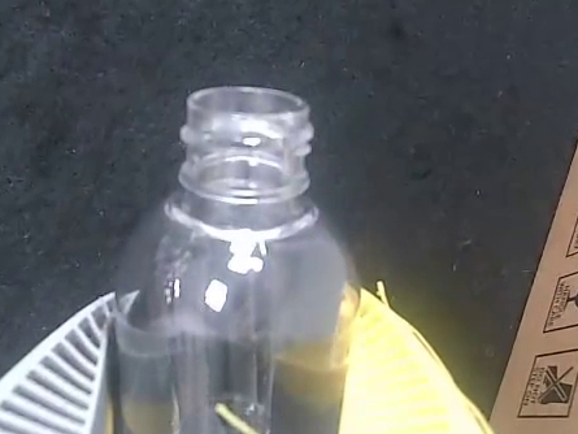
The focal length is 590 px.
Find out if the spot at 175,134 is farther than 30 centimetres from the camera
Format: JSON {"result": false}
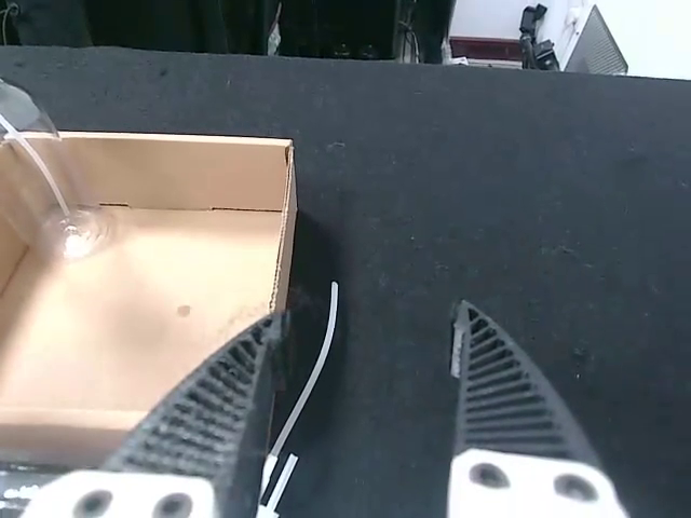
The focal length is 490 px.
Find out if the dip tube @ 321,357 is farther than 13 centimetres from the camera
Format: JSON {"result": true}
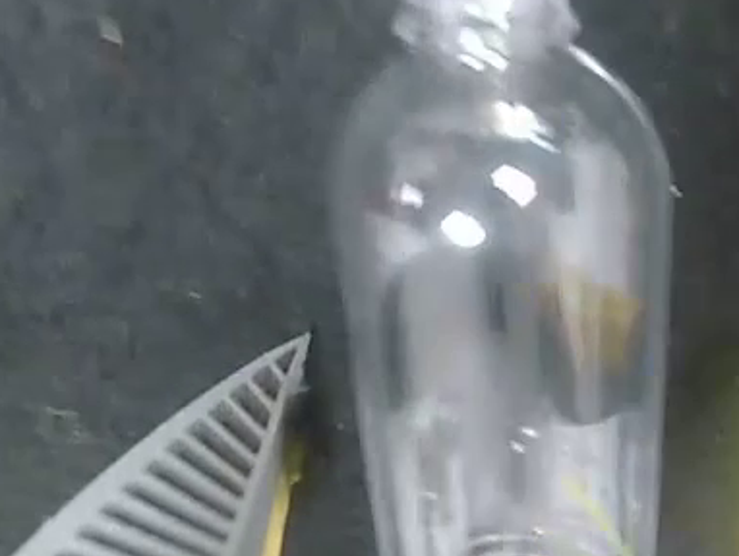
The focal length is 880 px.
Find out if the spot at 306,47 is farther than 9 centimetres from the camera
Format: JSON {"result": true}
